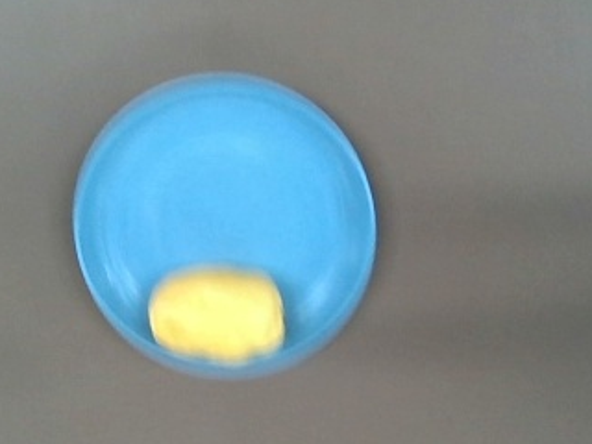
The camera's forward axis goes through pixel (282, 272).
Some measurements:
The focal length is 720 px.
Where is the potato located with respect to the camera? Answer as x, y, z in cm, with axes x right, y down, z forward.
(-4.1, 2.7, 45.9)
